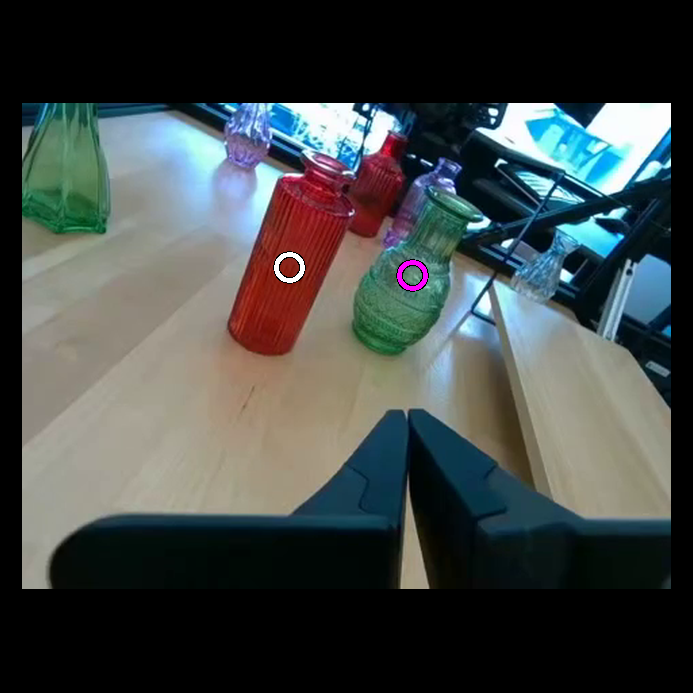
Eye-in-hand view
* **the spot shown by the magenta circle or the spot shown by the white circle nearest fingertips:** spot shown by the white circle
